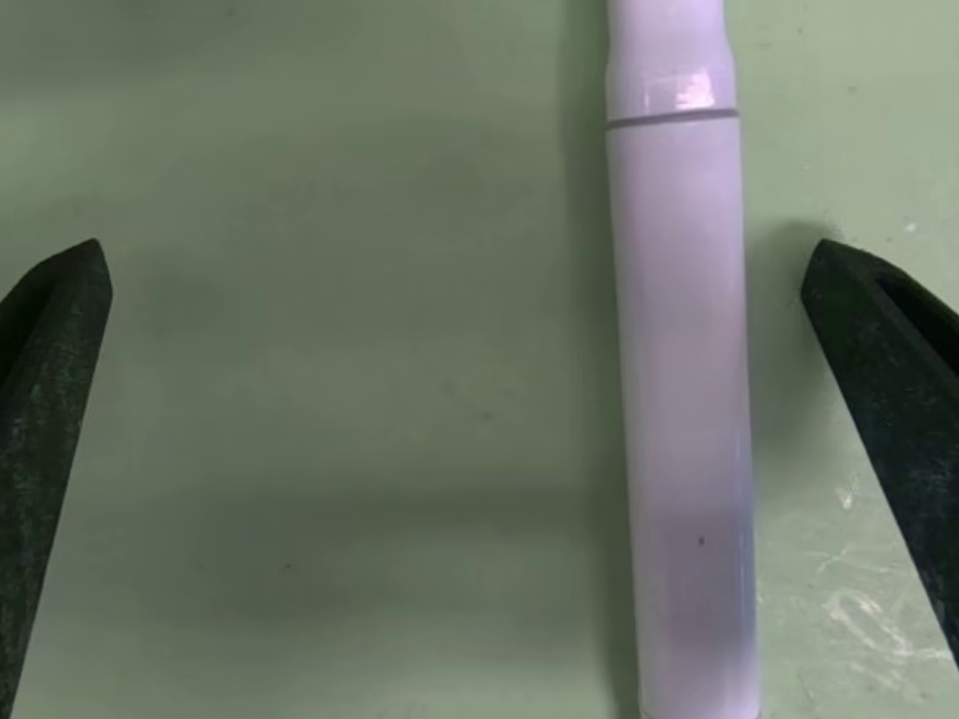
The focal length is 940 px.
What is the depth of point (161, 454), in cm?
13.8
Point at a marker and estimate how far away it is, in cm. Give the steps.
Position in the image: (673, 285)
Edge pixels: (617, 305), (745, 300)
Span in pixels = sqrt((745 - 617)**2 + (305 - 300)**2) = 128 px
Physical span ~ 1.5 cm
Distance = focal length * physical span / span in pixels = 940 * 1.5 / 128 = 11.0 cm
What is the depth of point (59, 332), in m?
0.10
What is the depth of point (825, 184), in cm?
11.9
